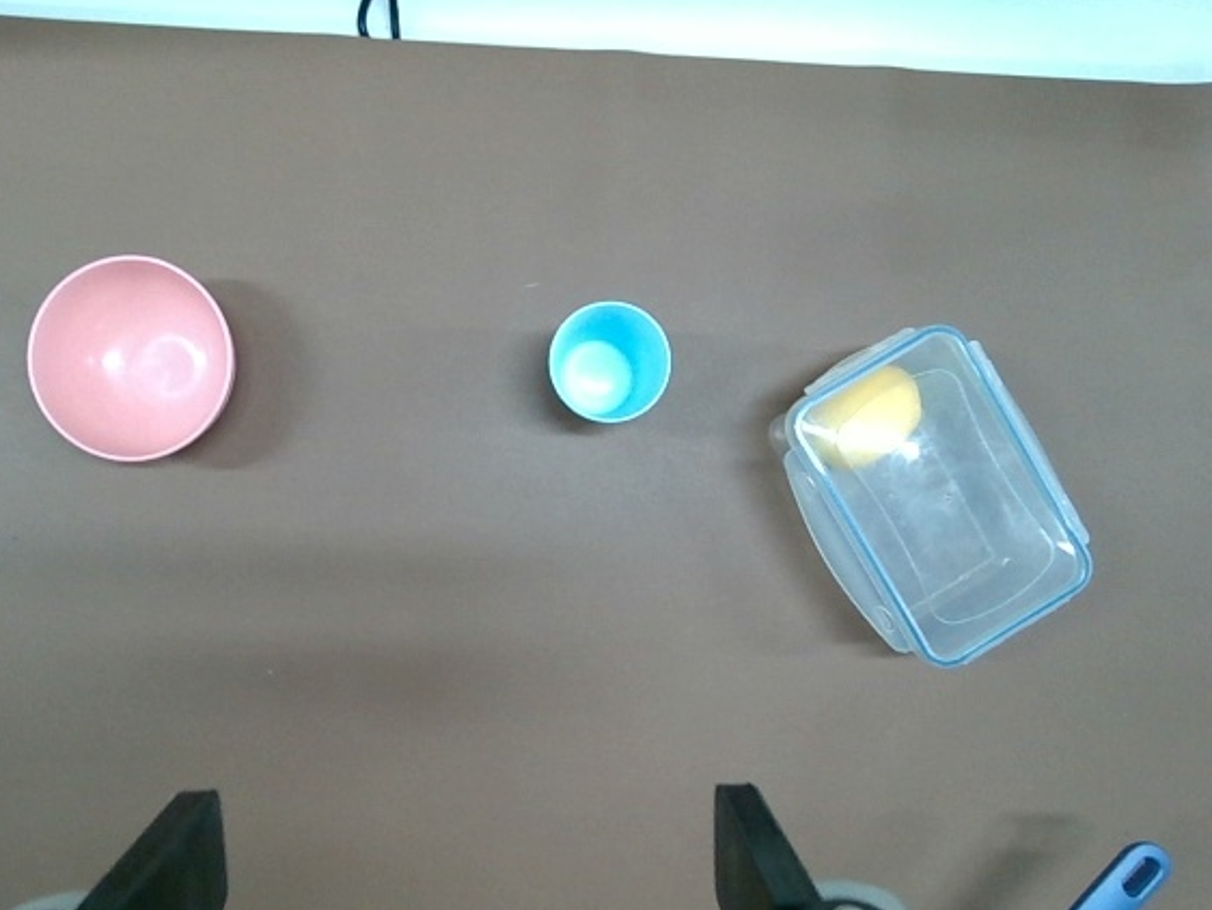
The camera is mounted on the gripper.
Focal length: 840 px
Side to side, the width of the glossy pink bowl at x=130, y=348 is about 131 mm.
In the real scene, the blue cup at x=611, y=350 and the glossy pink bowl at x=130, y=348 are separated by 339 mm, point to point.
The blue cup at x=611, y=350 sits 599 mm from the camera.
